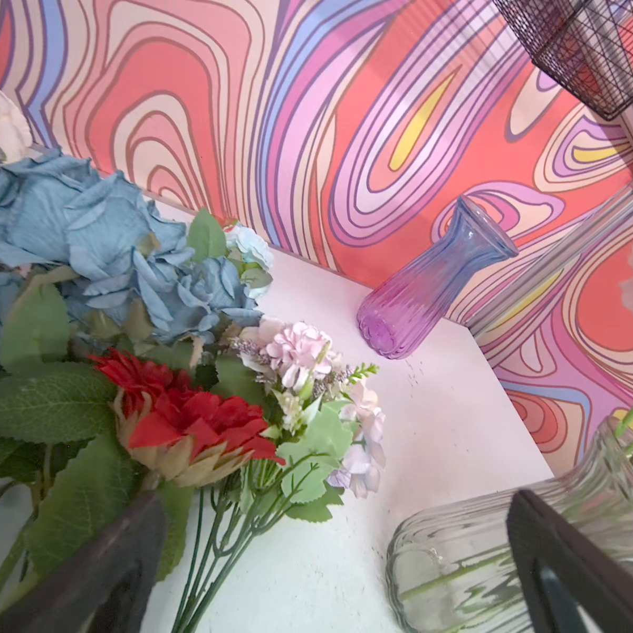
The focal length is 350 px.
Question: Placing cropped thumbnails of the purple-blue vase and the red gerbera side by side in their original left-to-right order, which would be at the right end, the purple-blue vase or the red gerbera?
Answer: the purple-blue vase

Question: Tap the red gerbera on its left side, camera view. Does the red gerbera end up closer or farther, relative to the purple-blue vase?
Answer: closer

